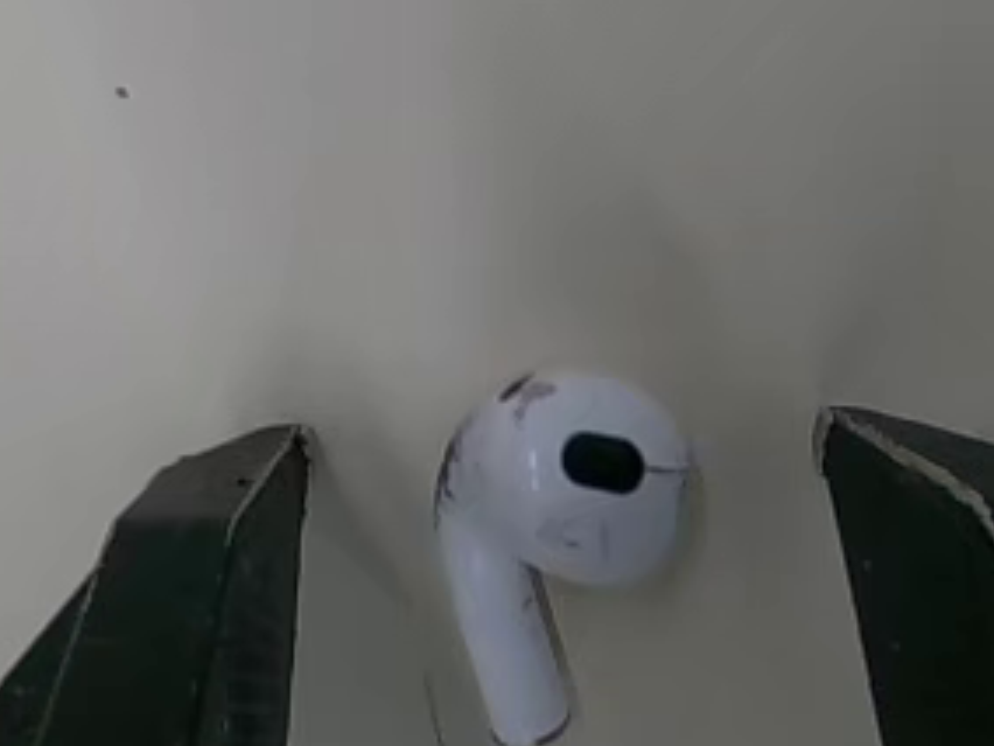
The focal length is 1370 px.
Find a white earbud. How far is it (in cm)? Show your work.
Pixel: (565, 478)
Opposite edges: (468, 650), (627, 386)
Size in pixels = √((627 - 468)² + (650 - 386)²) = 308 px
Real size ≈ 2.3 cm
Depth = focal length × real size / size in pixels = 1370 × 2.3 / 308 = 10.2 cm
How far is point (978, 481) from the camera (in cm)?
8.0
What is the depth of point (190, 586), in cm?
7.4
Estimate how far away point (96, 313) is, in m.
0.10
